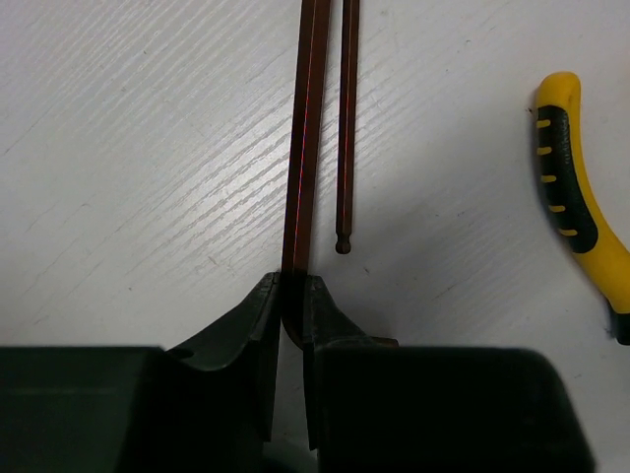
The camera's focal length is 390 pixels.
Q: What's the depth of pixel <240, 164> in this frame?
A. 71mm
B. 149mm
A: B. 149mm
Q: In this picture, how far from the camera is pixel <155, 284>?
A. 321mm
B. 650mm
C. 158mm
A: C. 158mm
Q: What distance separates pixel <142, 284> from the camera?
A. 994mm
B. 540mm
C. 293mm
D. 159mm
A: D. 159mm
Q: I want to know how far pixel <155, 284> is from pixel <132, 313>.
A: 17mm
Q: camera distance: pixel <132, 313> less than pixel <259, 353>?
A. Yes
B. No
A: B. No
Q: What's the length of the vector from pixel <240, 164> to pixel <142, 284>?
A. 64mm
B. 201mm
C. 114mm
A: A. 64mm
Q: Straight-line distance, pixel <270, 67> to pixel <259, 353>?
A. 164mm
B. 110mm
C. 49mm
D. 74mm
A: B. 110mm
